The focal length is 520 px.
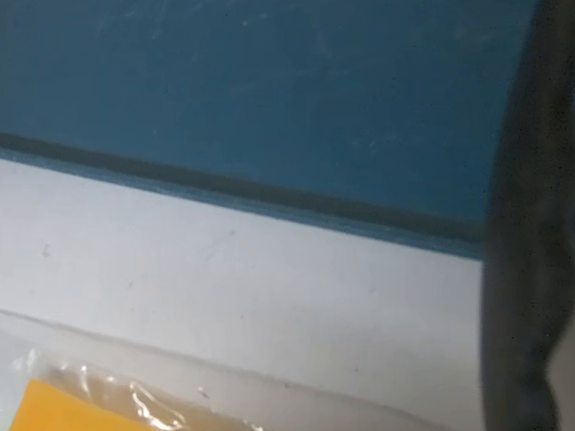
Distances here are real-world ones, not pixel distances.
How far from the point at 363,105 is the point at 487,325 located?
54mm

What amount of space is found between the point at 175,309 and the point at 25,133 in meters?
0.072

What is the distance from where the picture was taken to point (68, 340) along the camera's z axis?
133mm

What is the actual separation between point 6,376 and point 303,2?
0.124 m

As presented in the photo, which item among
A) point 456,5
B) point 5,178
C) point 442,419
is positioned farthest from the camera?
point 5,178

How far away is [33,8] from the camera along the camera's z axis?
0.546 feet

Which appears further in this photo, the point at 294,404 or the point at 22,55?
the point at 22,55

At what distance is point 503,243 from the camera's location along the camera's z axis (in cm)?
11.3

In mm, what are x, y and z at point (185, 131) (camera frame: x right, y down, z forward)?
(-28, -20, 138)

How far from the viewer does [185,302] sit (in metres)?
0.128

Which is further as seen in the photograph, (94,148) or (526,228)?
(94,148)

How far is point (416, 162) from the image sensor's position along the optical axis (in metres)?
0.122

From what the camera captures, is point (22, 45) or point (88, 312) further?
point (22, 45)

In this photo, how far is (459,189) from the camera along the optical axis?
0.118 meters

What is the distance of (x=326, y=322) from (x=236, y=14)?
0.265 feet

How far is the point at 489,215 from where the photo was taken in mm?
115

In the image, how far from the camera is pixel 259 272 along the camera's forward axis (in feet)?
0.412

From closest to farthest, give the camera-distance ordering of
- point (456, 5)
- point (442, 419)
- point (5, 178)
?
point (442, 419)
point (456, 5)
point (5, 178)

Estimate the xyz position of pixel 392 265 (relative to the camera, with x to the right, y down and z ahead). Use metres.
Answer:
(0.023, 0.011, 0.119)

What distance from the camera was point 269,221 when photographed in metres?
0.129

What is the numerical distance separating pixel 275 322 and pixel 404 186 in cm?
4.1

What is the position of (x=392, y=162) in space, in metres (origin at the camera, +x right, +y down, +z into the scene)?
(0.023, -0.010, 0.123)
